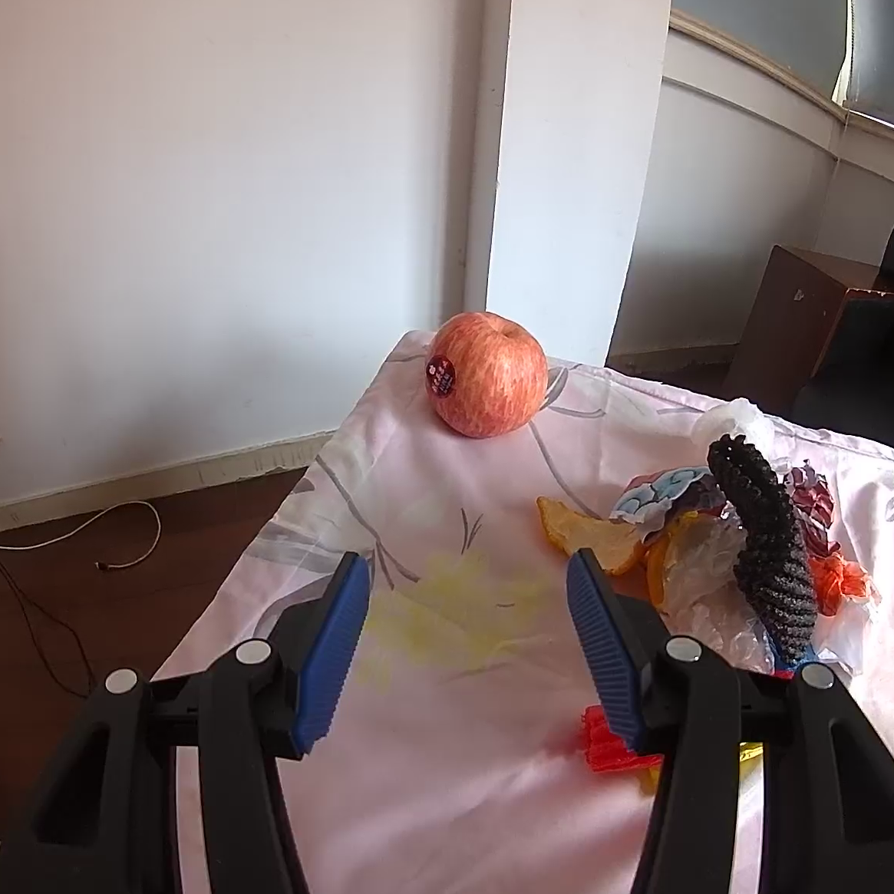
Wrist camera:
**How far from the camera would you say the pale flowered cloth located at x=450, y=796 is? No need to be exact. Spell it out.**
Fifteen centimetres.

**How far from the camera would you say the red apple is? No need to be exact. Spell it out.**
Twenty-eight centimetres.

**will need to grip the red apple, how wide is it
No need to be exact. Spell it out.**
Eight centimetres.

